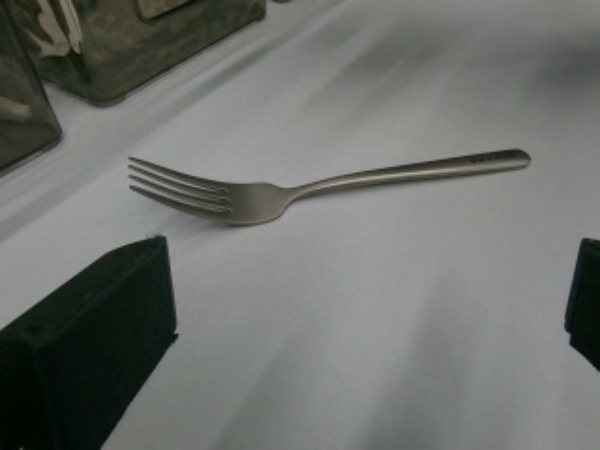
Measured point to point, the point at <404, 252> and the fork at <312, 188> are 5.0 cm apart.
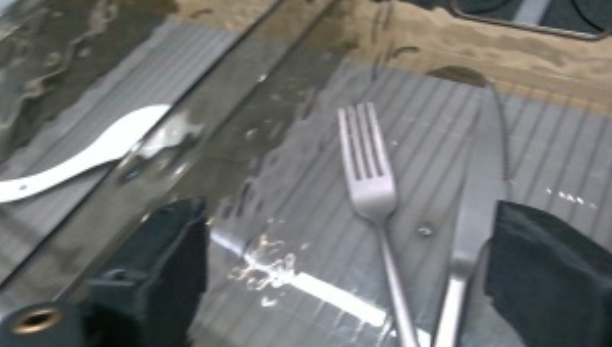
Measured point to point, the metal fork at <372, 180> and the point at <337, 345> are 8.7 cm apart.
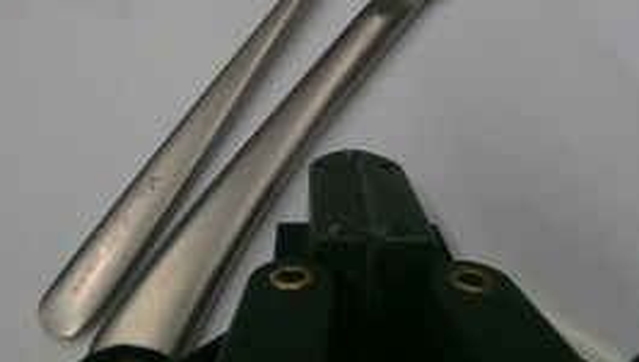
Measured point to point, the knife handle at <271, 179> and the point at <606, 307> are 7.1 cm apart.
